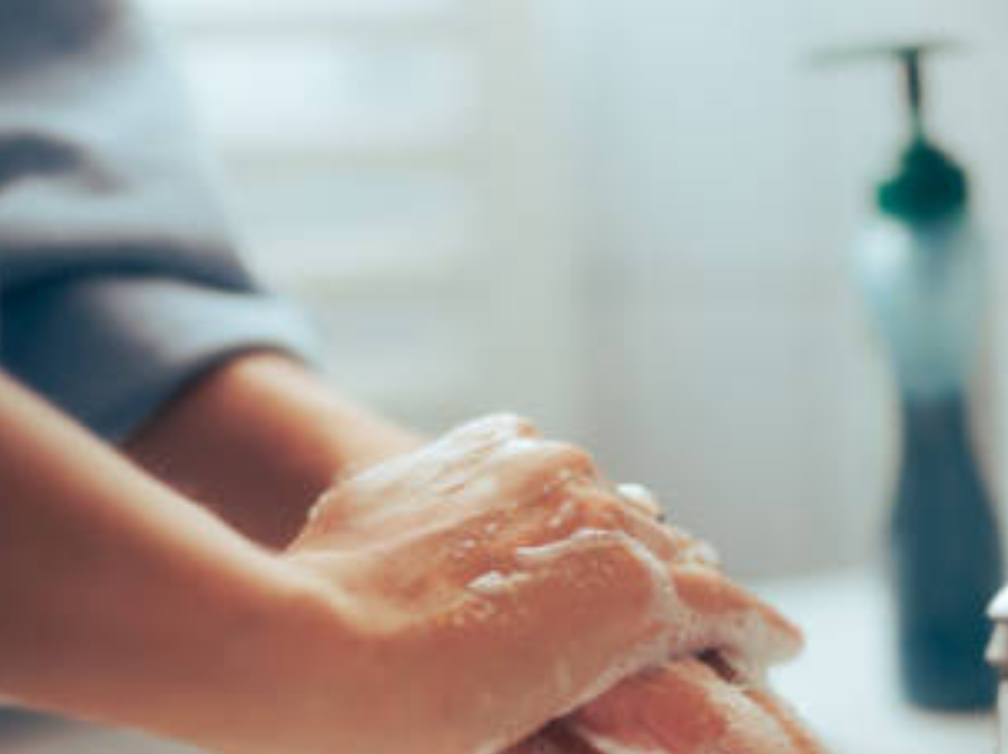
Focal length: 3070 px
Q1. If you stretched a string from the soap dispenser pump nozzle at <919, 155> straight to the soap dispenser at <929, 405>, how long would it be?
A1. As the crow flies, the soap dispenser pump nozzle at <919, 155> to the soap dispenser at <929, 405> is 0.076 m.

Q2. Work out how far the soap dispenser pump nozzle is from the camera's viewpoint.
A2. The distance from the camera to the soap dispenser pump nozzle is 0.940 m.

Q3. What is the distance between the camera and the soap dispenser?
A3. The soap dispenser has a depth from the camera of 0.947 m.

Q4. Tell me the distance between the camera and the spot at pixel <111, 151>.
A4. The image puts the spot at pixel <111, 151> at a depth of 0.907 m.

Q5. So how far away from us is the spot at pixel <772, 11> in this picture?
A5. The distance between the lens and the spot at pixel <772, 11> is 1.187 m.

